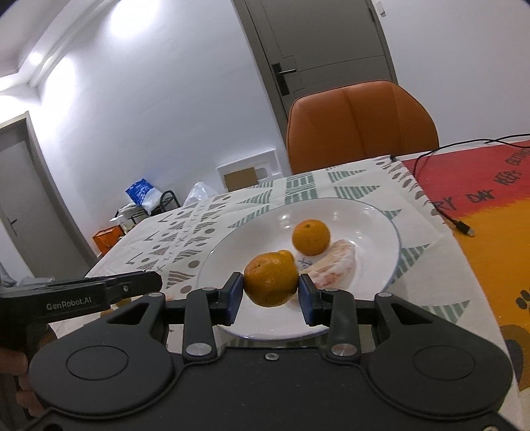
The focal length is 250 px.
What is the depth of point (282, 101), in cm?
152.0
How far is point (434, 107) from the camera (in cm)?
99.2
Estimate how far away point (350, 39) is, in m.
1.239
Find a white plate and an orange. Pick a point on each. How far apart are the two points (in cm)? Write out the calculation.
White plate: pixel (357, 222), depth ≈ 26.1 cm
Orange: pixel (311, 235), depth ≈ 25.9 cm
Difference across the image ≈ 5.4 cm
Depth difference = 26.1 - 25.9 = 0.2 cm
Straight-line distance = sqrt(difference across the image^2 + depth difference^2) = sqrt(5.4^2 + 0.2^2) = 5.4 cm
